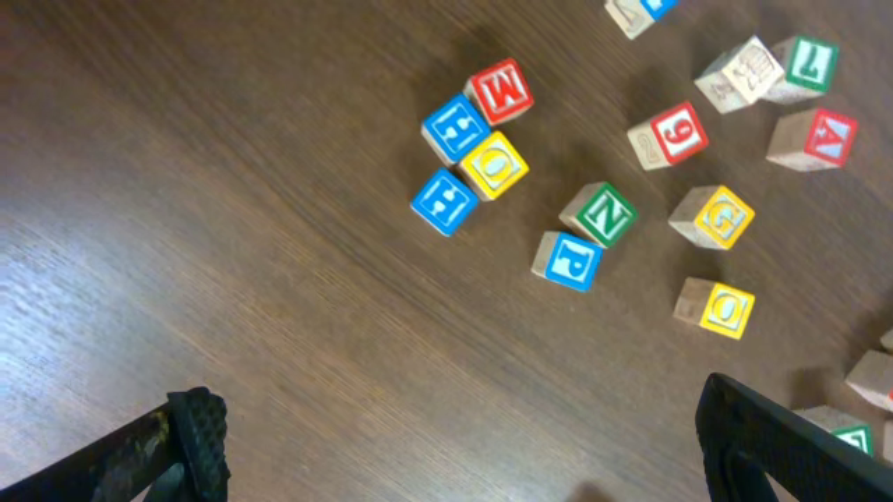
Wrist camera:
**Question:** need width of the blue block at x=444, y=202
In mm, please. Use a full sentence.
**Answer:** The span of the blue block at x=444, y=202 from edge to edge is 29 mm.

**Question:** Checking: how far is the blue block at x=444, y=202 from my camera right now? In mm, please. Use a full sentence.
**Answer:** From the lens, the blue block at x=444, y=202 is about 272 mm away.

